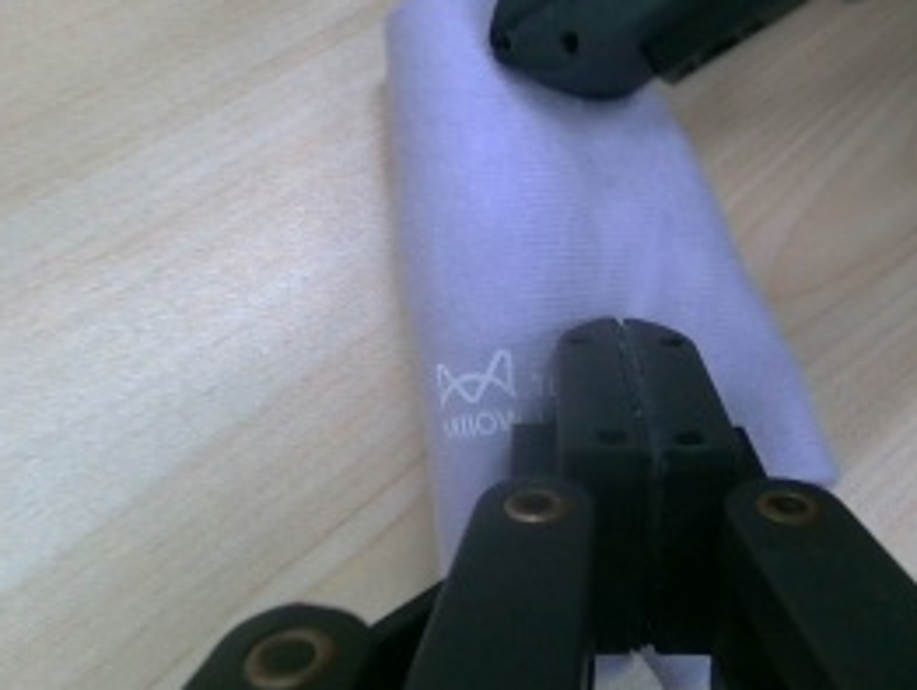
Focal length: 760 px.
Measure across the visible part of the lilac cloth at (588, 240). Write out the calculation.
Real span: about 4.4 cm
Edge pixels: (408, 279), (720, 213)
Span in pixels = sqrt((720 - 408)^2 + (279 - 213)^2) = 319 px
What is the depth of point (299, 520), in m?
0.116
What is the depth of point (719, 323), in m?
0.102
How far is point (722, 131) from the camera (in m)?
0.147
